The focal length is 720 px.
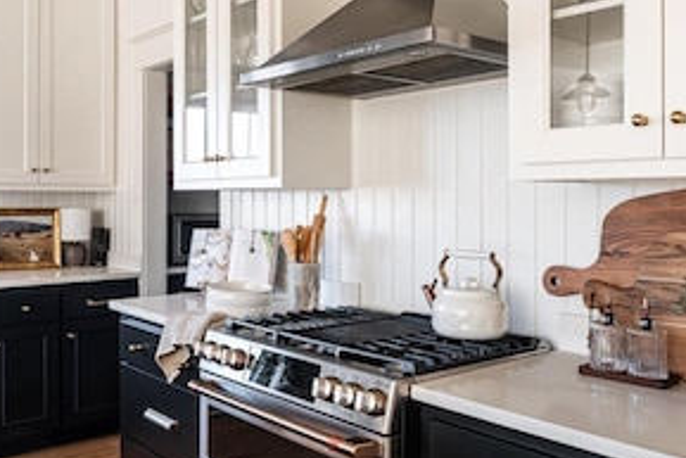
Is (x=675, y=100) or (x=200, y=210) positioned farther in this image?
(x=200, y=210)

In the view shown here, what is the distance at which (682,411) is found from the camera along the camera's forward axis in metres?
1.55

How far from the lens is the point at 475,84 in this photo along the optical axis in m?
2.28

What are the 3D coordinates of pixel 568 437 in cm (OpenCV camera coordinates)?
(40, 38, 140)

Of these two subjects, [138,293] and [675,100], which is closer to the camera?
[675,100]

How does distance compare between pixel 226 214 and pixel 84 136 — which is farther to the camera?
pixel 84 136

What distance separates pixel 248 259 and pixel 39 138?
1.63 metres

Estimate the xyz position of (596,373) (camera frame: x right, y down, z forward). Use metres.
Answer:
(0.59, 0.34, 1.83)

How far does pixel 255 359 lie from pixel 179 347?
17.0 inches

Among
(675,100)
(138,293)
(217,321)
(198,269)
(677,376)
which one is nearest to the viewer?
(675,100)

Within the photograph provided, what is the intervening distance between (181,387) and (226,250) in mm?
837

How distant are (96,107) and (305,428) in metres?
2.81

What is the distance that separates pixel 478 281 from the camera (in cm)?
227

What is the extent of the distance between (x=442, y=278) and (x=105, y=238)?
2.57 m

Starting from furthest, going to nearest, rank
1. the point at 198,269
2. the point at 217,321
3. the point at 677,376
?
the point at 198,269
the point at 217,321
the point at 677,376

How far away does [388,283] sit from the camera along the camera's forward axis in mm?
2572

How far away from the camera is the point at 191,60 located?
2.85 metres

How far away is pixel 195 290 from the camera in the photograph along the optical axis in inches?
132

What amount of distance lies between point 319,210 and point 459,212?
0.64 meters

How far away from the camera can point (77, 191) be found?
13.2 ft

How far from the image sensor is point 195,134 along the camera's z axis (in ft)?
9.17

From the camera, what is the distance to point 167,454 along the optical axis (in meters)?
2.49

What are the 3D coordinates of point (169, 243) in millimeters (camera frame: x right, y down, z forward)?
(-1068, 84, 4277)
